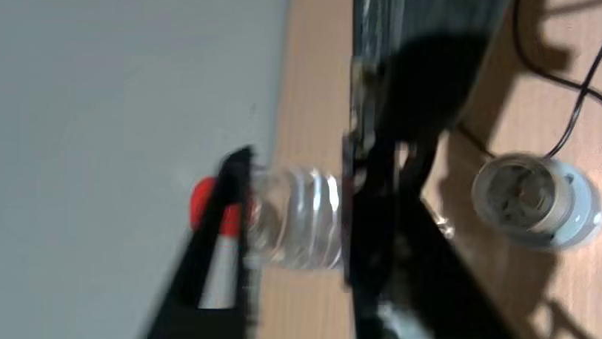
Compare the depth of the spot at pixel (73, 50) and the spot at pixel (196, 153). Which is farther? Answer in a sentence. The spot at pixel (196, 153) is the farther one.
How much farther from the camera is the spot at pixel (288, 61) than the spot at pixel (211, 43) in cm? No need to be exact. Answer in a sentence. The gap is 7 centimetres.
I want to know how far the spot at pixel (593, 106) is from the camera. I need it in cm. No need to be exact. Answer in a sentence. That's 35 centimetres.
Where along the depth axis is the spot at pixel (168, 68), counting from the camera in cm? No need to be exact. Tell me briefly. Close to 42 centimetres.
In this photo, does the spot at pixel (301, 17) lie less than 30 centimetres from the point the shot was taken from? No.
Please estimate how far the spot at pixel (196, 153) lies from the spot at pixel (301, 17). I need it in cm. No need to be exact. Tell me briefly. Straight line: 21 centimetres.
